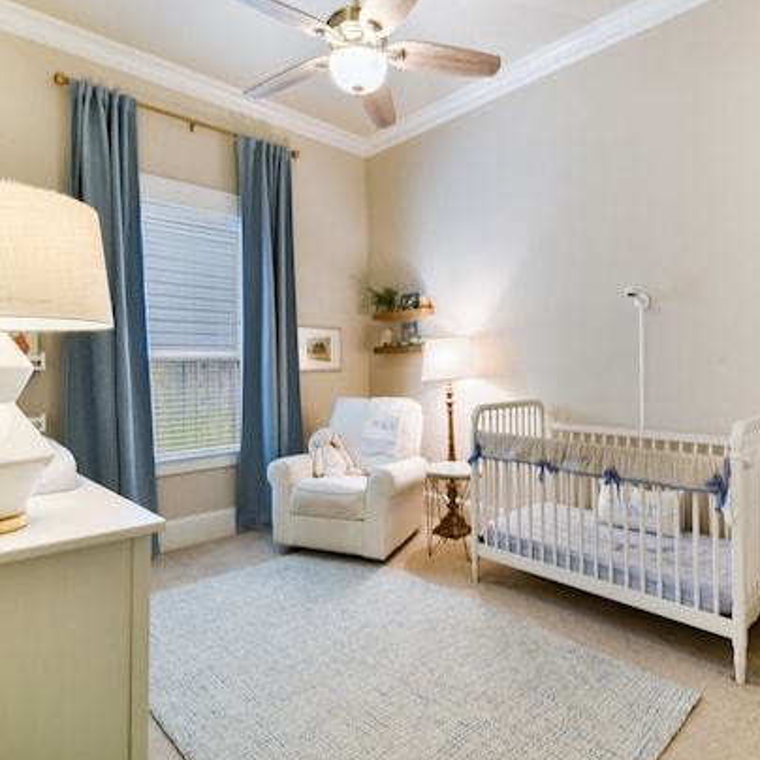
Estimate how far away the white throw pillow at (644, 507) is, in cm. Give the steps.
Opposite edges: (596, 507), (682, 516)
Real size ≈ 39.8 cm
Apparent size = √((682 - 596)² + (516 - 507)²) = 86 px
Focal length ≈ 530 px
Depth = focal length × real size / apparent size = 530 × 39.8 / 86 = 245.3 cm
